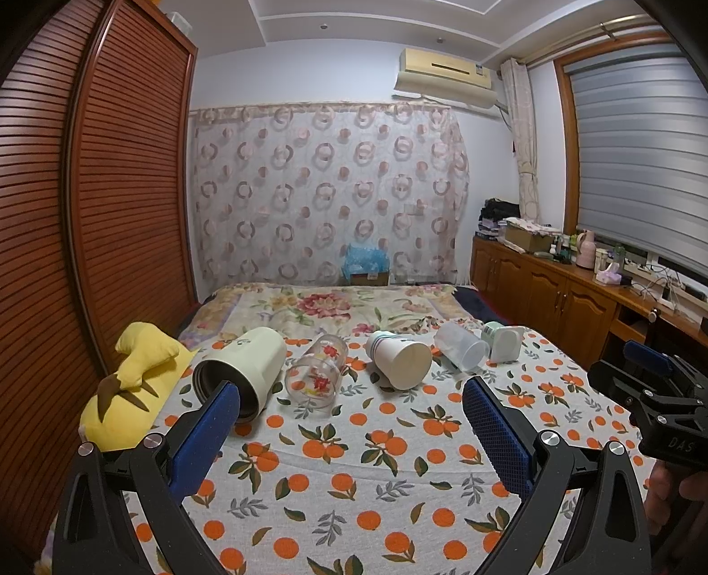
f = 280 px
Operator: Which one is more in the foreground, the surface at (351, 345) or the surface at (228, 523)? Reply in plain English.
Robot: The nearer one is the surface at (228, 523).
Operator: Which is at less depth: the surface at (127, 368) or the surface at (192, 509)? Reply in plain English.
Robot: The surface at (192, 509).
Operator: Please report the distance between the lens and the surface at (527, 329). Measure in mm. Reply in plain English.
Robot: That's 526 mm.
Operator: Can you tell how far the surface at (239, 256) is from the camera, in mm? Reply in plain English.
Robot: About 2184 mm.
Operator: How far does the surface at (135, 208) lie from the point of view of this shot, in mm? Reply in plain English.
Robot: The depth is 757 mm.
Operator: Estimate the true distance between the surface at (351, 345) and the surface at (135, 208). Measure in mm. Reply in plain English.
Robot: That's roughly 939 mm.
